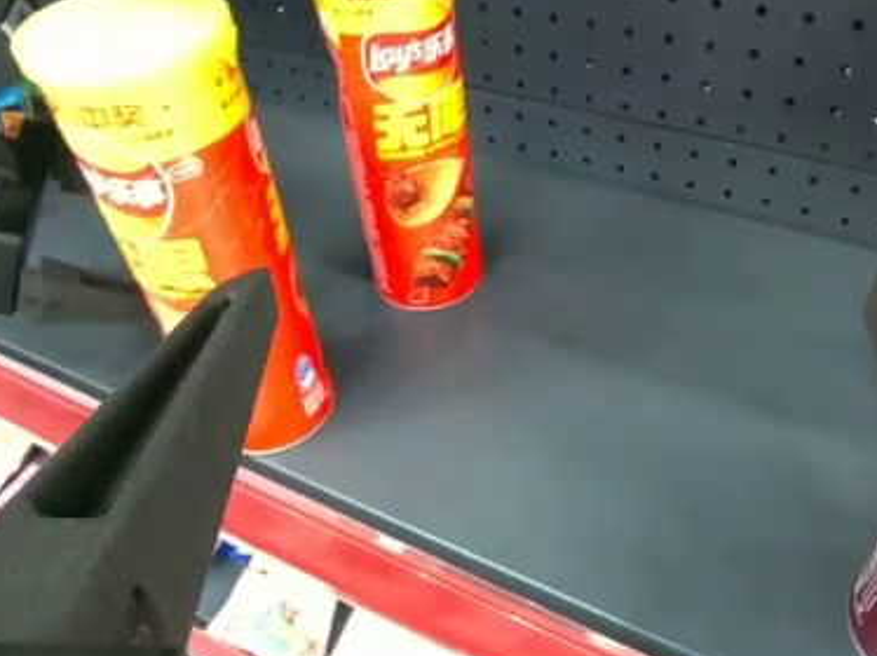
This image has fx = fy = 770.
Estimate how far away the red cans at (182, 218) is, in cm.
27.9
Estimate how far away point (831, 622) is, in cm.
31.2
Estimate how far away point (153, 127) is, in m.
0.246
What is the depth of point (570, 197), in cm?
52.6
